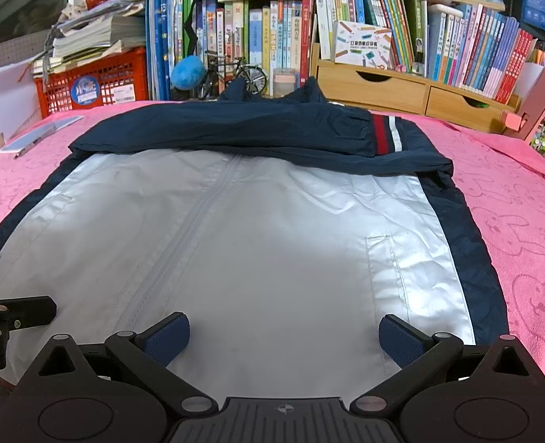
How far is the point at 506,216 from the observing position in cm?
26.2

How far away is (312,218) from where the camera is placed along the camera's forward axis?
8.83 inches

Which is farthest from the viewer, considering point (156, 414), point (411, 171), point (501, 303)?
point (411, 171)

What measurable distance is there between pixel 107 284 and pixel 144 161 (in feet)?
0.515

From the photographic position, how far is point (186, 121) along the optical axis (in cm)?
33.8

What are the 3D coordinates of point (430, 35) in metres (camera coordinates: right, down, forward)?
(0.331, -0.412, 0.487)

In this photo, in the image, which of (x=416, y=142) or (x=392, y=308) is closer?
(x=392, y=308)

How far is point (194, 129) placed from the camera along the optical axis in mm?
321

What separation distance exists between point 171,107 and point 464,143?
49.5 cm

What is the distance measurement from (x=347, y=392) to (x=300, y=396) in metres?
0.022

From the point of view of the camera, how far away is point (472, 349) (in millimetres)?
71

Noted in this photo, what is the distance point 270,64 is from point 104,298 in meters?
0.590

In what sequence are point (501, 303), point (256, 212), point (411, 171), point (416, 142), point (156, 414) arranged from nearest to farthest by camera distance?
point (156, 414) → point (501, 303) → point (256, 212) → point (411, 171) → point (416, 142)

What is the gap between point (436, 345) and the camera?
0.246ft

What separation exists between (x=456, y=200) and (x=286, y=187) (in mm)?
166

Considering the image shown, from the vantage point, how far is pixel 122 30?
1.553 feet

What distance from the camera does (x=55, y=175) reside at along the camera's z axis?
29.1 cm

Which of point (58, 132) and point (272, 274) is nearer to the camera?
point (272, 274)

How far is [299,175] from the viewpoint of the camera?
0.275m

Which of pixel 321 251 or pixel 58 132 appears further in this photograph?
pixel 58 132

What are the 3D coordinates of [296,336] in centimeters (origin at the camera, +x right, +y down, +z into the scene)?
(1.2, 5.7, 14.2)

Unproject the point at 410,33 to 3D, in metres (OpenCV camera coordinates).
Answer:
(0.299, -0.431, 0.520)

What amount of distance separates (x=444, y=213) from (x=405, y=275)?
0.098 m
